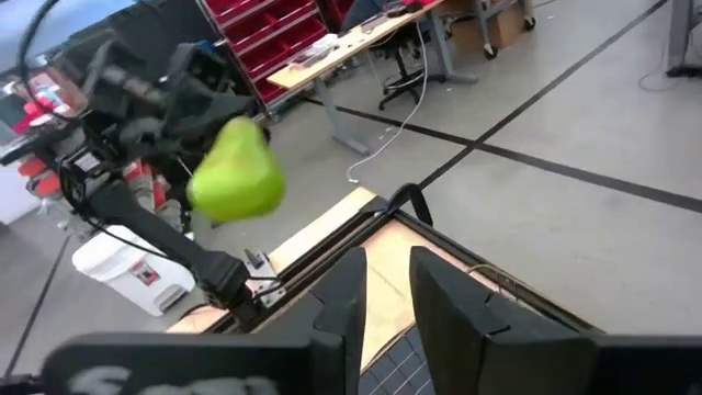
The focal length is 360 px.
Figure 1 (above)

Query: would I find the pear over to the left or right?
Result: left
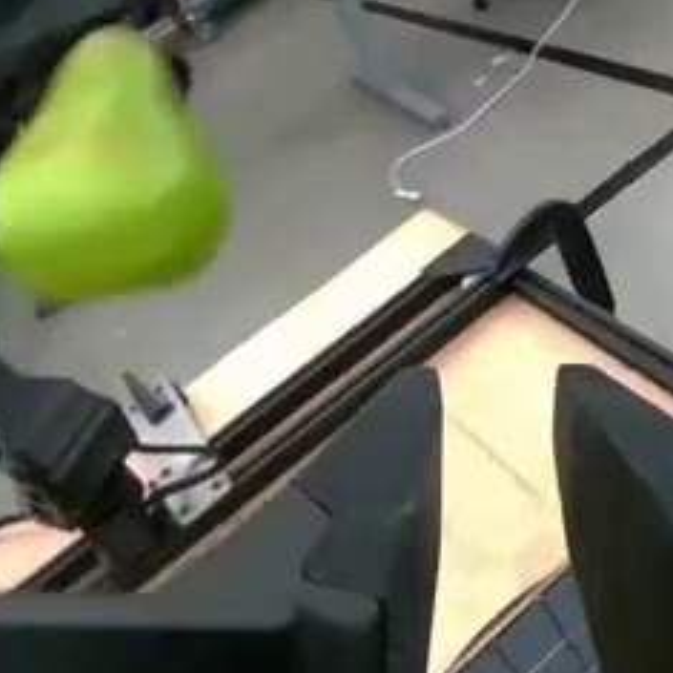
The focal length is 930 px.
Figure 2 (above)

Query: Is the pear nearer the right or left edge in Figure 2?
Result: left
